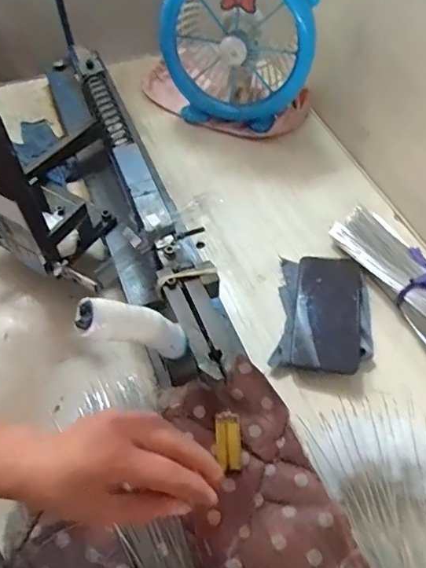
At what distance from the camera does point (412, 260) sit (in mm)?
576

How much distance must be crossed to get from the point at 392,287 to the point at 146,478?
0.41m

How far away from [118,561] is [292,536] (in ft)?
0.53

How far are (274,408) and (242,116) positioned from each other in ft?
1.70

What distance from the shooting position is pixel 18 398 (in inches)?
21.00

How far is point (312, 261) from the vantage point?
61.2 centimetres

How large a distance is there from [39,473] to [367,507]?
30.3cm

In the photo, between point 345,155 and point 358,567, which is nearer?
point 358,567

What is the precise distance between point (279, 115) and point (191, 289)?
468 mm

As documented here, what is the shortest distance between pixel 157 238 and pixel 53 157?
0.27m

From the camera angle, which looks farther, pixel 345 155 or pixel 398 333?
pixel 345 155

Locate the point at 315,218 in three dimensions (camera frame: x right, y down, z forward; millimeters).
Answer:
(150, -95, 675)

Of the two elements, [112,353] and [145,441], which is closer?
[145,441]

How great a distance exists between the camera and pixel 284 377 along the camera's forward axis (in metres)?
0.54

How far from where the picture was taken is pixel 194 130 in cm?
79.2

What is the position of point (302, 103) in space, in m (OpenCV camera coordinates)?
(0.148, -0.298, 0.762)

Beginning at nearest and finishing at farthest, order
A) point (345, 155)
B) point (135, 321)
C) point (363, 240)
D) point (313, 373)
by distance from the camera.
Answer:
point (135, 321) → point (313, 373) → point (363, 240) → point (345, 155)

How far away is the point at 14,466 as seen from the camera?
1.061ft

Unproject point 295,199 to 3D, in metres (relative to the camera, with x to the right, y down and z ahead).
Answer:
(0.126, -0.129, 0.702)

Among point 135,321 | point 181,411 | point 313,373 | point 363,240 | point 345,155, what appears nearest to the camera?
point 135,321

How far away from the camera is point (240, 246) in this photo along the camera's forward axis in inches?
25.36

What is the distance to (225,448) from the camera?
1.411ft

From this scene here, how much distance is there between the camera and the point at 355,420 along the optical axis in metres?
0.45
